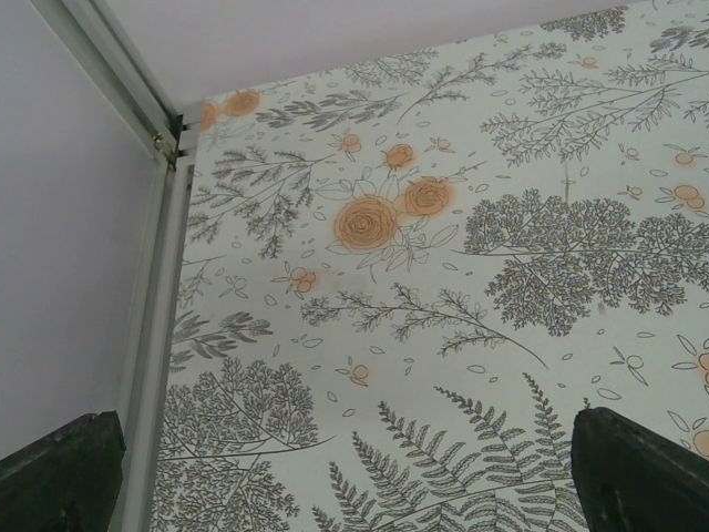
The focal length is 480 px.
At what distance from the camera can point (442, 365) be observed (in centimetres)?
24.4

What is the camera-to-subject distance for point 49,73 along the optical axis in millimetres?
303

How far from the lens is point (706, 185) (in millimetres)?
267

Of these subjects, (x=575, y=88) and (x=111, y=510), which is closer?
(x=111, y=510)

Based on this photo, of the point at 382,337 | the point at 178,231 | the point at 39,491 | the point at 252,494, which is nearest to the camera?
the point at 39,491

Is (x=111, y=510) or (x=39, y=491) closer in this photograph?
(x=39, y=491)

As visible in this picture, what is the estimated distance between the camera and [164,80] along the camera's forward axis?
0.387 meters

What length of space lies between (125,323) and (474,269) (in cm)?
24.7

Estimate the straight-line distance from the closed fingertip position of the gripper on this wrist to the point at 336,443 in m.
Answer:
0.149

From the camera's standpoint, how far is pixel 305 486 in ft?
0.747

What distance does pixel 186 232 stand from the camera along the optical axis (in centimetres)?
31.9

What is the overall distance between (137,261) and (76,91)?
0.128 meters

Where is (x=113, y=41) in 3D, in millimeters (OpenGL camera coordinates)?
(-176, 163, -339)

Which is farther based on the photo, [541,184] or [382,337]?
[541,184]

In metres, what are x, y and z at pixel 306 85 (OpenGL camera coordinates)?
(-0.038, 0.140, -0.370)

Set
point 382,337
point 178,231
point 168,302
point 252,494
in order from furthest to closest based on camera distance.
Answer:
1. point 178,231
2. point 168,302
3. point 382,337
4. point 252,494

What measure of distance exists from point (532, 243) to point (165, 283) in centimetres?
23.5

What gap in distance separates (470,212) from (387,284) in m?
0.066

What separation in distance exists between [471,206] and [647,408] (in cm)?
13.6

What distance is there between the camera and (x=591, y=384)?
0.228 meters

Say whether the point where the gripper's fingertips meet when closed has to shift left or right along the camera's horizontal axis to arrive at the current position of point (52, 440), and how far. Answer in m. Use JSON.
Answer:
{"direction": "left", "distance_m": 0.046}

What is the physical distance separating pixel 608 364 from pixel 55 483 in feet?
0.756

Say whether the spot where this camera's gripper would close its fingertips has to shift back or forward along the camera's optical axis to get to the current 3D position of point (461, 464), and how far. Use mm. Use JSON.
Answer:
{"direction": "forward", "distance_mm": 125}

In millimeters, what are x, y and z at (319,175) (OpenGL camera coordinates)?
(-24, 61, -322)

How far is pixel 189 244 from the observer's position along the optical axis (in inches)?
12.29

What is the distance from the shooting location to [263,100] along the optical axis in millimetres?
370

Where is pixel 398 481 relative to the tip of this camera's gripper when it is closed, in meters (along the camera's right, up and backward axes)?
(0.022, -0.065, -0.126)
